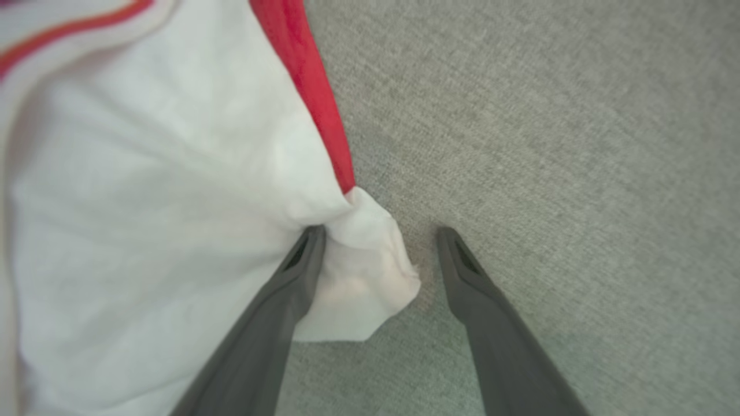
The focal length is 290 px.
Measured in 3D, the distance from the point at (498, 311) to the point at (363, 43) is 3.3 in.
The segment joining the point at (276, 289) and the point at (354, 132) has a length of 2.0 in.
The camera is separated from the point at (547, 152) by 3.5 in.
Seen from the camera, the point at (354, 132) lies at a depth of 3.4 in.
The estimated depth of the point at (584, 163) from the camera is 3.5 in.
